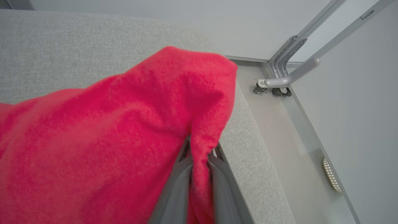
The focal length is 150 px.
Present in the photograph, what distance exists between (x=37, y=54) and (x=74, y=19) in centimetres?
7.7

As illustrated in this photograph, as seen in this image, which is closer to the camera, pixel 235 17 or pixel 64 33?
pixel 64 33

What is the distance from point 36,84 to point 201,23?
0.515 metres

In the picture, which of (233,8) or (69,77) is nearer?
(69,77)

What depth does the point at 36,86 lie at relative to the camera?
14.7cm

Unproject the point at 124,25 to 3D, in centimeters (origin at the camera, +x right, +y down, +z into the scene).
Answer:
(-11.3, -13.1, 23.0)

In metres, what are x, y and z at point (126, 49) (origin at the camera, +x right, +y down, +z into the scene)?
(-0.098, -0.085, 0.208)

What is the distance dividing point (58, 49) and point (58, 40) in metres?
0.016

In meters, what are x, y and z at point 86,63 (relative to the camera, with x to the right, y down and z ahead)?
(-0.132, -0.057, 0.177)

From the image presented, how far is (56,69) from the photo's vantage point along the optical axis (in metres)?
0.161

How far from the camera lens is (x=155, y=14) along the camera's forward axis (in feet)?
1.527

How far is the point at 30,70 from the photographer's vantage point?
15.1cm

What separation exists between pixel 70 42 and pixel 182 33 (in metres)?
0.168

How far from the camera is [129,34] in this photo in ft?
0.736

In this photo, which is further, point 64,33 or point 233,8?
point 233,8

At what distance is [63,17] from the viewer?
0.200 metres

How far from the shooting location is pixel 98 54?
0.189 metres

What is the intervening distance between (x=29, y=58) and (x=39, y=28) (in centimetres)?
5.2

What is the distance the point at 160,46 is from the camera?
0.773 ft

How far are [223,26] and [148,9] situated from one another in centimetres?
27.9

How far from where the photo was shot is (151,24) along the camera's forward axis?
0.256 metres
